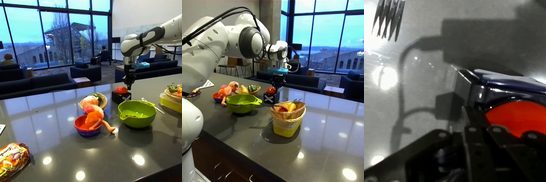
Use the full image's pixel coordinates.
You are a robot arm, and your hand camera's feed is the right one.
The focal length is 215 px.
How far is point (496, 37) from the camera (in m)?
0.244
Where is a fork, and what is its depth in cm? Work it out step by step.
Pixel: (389, 15)
Opposite edges: (375, 13), (401, 18)
Span in pixels = sqrt((401 - 375)^2 + (18 - 13)^2) = 26 px
True span ≈ 2.8 cm
Distance from the camera = focal length * true span / span in pixels = 215 * 2.8 / 26 = 23.2 cm
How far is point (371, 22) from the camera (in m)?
0.233
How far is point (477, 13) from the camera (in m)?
0.237
